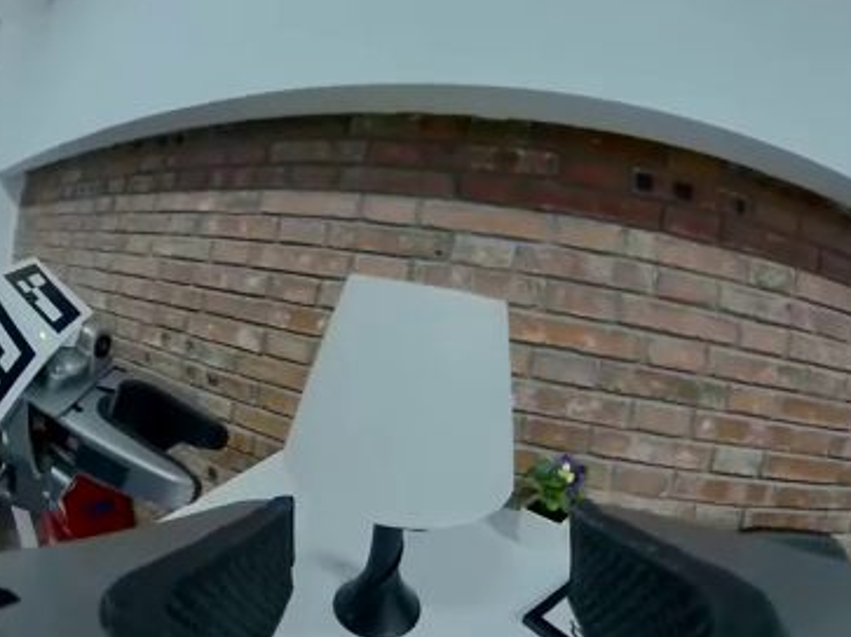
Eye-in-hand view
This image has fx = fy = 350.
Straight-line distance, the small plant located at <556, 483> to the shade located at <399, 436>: 330mm.
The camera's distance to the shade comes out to 247mm.
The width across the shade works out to 168mm.
